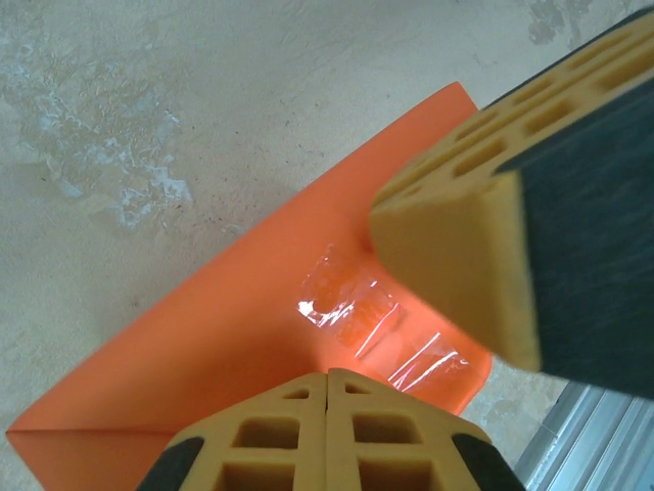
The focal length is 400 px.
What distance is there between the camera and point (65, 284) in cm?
20.7

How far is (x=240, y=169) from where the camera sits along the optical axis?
0.251 meters

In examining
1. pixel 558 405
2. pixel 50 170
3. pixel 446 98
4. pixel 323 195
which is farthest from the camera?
pixel 558 405

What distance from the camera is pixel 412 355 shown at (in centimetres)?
10.4

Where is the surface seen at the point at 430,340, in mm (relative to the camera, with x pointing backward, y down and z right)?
(-105, 26, 28)

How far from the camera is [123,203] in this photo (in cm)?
22.3

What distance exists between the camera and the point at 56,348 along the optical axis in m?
0.202

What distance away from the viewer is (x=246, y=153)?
25.4cm

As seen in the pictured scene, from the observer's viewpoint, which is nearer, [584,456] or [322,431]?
[322,431]

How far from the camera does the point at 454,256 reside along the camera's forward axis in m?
0.066

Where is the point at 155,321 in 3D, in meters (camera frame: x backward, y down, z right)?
(-0.084, 0.017, -0.036)

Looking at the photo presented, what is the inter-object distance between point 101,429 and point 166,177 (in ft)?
0.598

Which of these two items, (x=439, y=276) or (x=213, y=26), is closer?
(x=439, y=276)

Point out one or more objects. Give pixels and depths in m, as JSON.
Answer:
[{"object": "paper", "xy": [205, 338], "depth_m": 0.084}]

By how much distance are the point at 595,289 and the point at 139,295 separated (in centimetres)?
21.7

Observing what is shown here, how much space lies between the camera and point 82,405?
7.4 centimetres

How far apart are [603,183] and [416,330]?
0.063m

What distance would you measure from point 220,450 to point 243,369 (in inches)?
1.03
